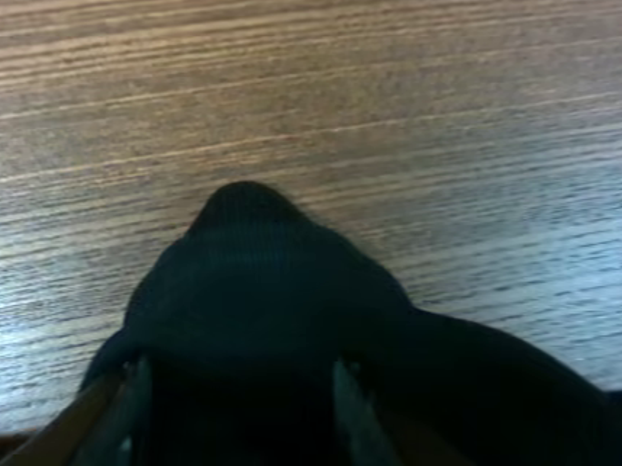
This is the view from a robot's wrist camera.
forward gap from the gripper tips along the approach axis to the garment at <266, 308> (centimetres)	1.1
